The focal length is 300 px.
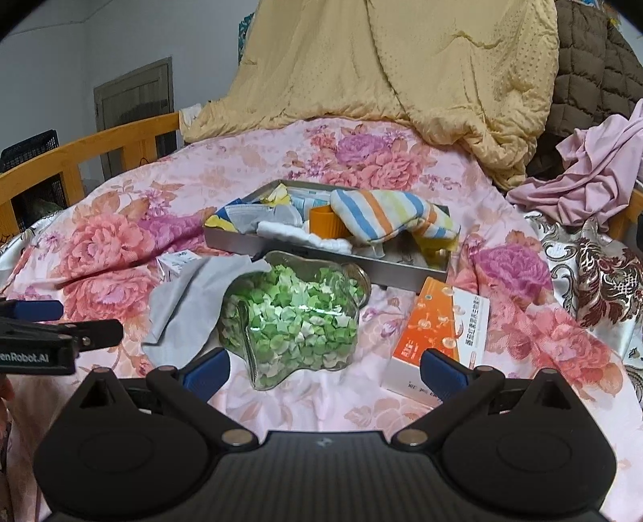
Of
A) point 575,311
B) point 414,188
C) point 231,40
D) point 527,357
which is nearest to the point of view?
point 527,357

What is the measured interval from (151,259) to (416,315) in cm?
36.2

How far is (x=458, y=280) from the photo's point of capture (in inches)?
13.98

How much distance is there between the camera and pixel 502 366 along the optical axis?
224 millimetres

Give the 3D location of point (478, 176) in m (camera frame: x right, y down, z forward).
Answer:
(0.348, -0.233, 0.587)

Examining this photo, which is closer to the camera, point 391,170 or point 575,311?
point 575,311

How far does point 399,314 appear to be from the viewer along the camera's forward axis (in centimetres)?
31.1

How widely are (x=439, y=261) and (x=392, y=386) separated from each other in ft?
0.62

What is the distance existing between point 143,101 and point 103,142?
52.03 inches

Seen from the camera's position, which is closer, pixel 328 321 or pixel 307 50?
pixel 328 321

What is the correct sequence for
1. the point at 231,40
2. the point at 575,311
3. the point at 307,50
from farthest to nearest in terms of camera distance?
the point at 231,40 > the point at 307,50 > the point at 575,311

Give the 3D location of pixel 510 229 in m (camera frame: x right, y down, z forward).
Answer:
(0.301, -0.081, 0.416)

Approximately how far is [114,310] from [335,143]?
2.059 feet

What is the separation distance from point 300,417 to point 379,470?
18.5 centimetres

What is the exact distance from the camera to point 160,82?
4.129 ft

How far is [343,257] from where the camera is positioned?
0.35 meters

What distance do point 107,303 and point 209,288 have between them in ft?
0.52

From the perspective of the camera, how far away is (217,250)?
42.6cm

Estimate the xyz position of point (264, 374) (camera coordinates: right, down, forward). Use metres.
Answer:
(-0.051, 0.080, 0.239)

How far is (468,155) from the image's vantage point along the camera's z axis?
64.4cm

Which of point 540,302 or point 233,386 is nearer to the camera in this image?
point 233,386

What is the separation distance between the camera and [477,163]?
616mm

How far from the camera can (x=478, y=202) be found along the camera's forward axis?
1.846 feet
